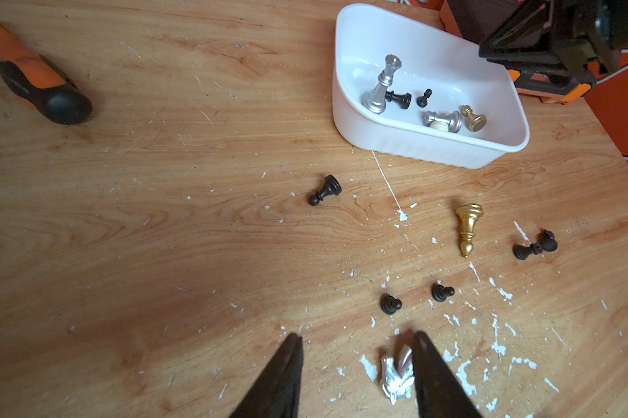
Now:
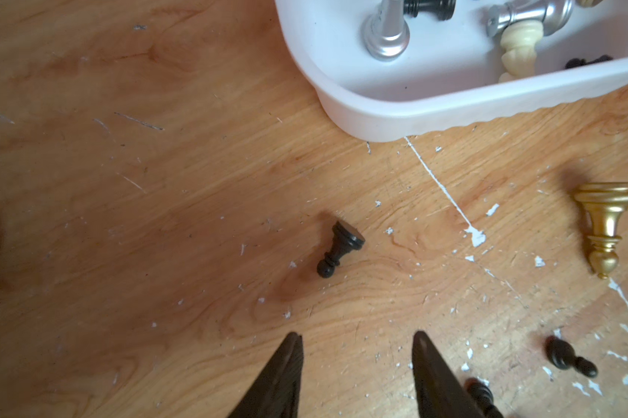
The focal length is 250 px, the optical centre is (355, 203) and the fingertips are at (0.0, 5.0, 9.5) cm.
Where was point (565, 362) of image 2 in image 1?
[441, 297]
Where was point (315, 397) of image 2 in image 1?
[285, 276]
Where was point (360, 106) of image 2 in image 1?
[362, 110]
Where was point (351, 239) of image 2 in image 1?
[336, 184]
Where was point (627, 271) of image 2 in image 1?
[479, 261]
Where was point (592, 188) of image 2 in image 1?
[463, 205]
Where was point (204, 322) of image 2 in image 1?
[224, 207]
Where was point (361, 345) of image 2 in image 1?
[323, 253]
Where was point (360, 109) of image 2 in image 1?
[361, 111]
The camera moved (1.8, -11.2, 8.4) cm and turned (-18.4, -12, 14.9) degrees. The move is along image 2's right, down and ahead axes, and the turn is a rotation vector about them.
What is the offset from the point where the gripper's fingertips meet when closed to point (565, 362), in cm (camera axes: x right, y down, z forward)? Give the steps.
Match in image 1: (441, 297)
Lens distortion: small
Corrected for the turn = (441, 297) rotated by (18.4, 12, -14.9) degrees = (511, 185)
Disparity in y = 185 − 362 = -177 px
Pixels from centre = 185 − 203 = -18 px
Depth = (focal length × move down − pixels from centre × move ahead) ÷ disparity = (250 × (-11.2) − (-18) × 8.4) ÷ (-177) = (-2800 − (-151.2)) ÷ (-177) = -2648.8 ÷ (-177) = 15.0 cm
Right of the camera ≈ 12.6 cm
Down from the camera ≈ 9.0 cm
From the fingertips = (right, down, depth) − fingertips = (12.6, 9.0, 15.0) − (0.0, 5.0, 9.5) = (12.6, 4.0, 5.5) cm
Between the fingers? no
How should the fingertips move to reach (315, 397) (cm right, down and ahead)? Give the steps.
Match in image 1: (285, 276)
Lens distortion: small
Corrected for the turn = (285, 276) rotated by (18.4, 12, -14.9) degrees = (350, 201)
Disparity in y = 201 − 397 = -196 px
Pixels from centre = 201 − 203 = -2 px
Depth = (focal length × move down − pixels from centre × move ahead) ÷ disparity = (250 × (-11.2) − (-2) × 8.4) ÷ (-196) = (-2800 − (-16.8)) ÷ (-196) = -2783.2 ÷ (-196) = 14.2 cm
Right of the camera ≈ -2.3 cm
Down from the camera ≈ 10.4 cm
From the fingertips = (right, down, depth) − fingertips = (-2.3, 10.4, 14.2) − (0.0, 5.0, 9.5) = (-2.3, 5.4, 4.7) cm
Between the fingers? no
